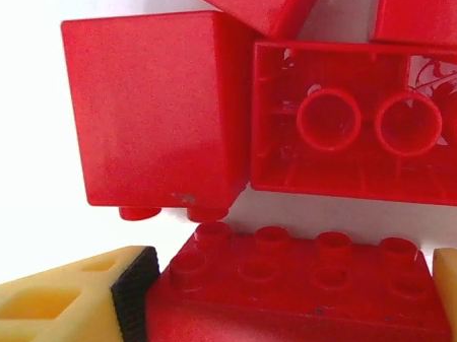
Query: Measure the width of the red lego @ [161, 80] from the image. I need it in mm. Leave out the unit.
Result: 35
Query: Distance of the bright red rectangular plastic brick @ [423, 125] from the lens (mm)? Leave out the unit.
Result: 80
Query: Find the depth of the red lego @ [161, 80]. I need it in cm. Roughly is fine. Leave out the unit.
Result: 8
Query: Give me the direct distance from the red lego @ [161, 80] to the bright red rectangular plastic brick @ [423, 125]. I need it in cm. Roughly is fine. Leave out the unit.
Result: 5
